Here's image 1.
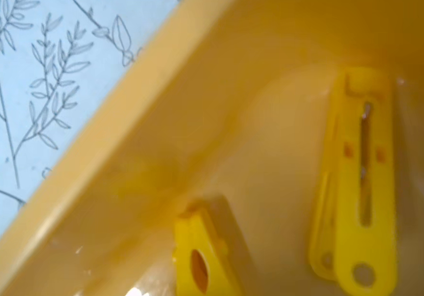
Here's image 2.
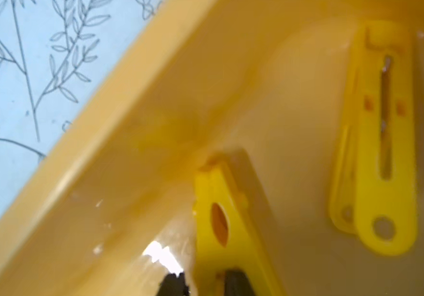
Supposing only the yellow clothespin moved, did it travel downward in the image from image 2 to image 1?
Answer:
yes
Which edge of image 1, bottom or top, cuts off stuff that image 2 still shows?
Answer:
bottom
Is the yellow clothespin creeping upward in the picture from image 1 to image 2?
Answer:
yes
